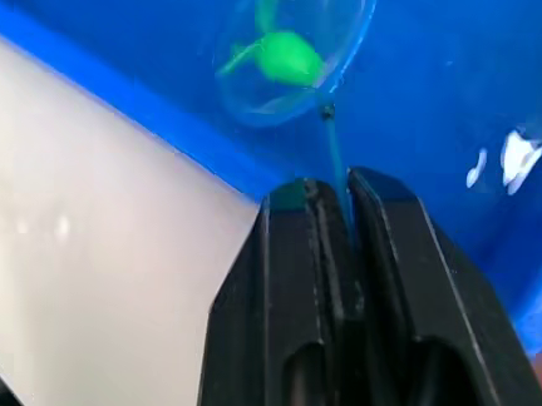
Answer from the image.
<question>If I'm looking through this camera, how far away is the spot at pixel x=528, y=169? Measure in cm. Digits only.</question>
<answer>15.7</answer>
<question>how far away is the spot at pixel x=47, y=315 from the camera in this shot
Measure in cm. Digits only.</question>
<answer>23.9</answer>
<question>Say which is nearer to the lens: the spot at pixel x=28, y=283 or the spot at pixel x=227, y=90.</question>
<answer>spot at pixel x=227, y=90</answer>
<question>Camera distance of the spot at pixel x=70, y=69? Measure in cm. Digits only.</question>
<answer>15.5</answer>
